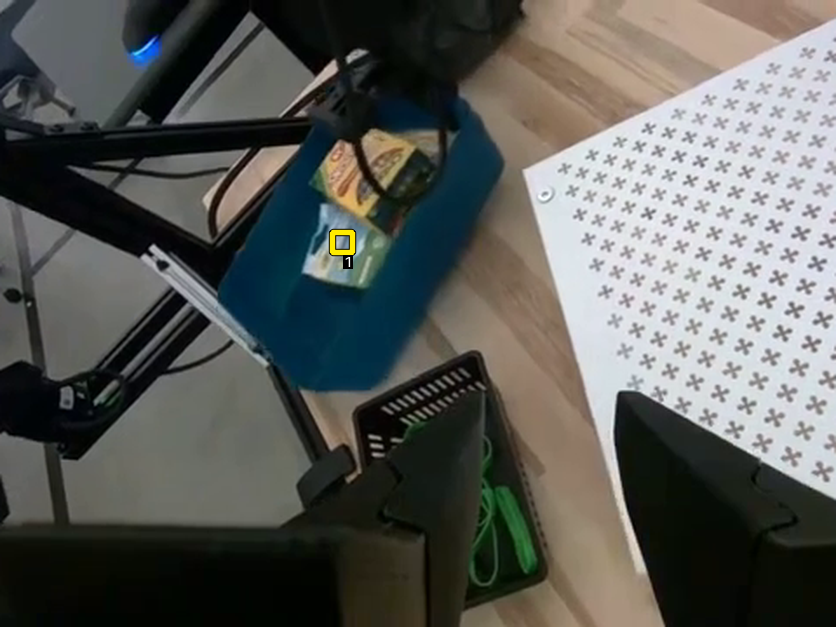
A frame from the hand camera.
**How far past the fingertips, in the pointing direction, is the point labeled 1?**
41.5 cm

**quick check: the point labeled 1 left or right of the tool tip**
left

